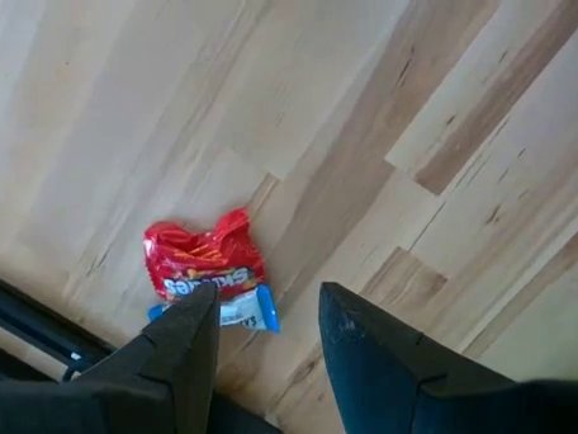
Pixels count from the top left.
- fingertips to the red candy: 6.0 inches
